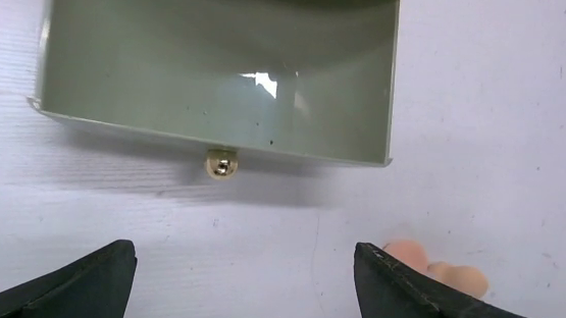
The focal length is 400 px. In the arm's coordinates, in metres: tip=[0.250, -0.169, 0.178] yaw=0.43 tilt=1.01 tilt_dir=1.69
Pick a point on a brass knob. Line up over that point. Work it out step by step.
Brass knob: at (221, 163)
Where the gripper would land: (156, 238)
Error right in the image: about 0.029 m
Error up in the image: about 0.049 m
Image right, in the arm's axes = (cos(yaw), sin(yaw)) = (cos(0.43), sin(0.43)) = (0.909, 0.417)
Image up, in the arm's axes = (-sin(yaw), cos(yaw)) = (-0.417, 0.909)
Move = error right * image right + error up * image up = 0.029 * (0.909, 0.417) + 0.049 * (-0.417, 0.909) = (0.006, 0.057) m
Target = tip + move = (0.250, -0.169) + (0.006, 0.057) = (0.256, -0.112) m
Distance to move = sqrt(0.006^2 + 0.057^2) = 0.057 m
Lined up already (within 0.02 m)? 0.057 >= 0.02, so no
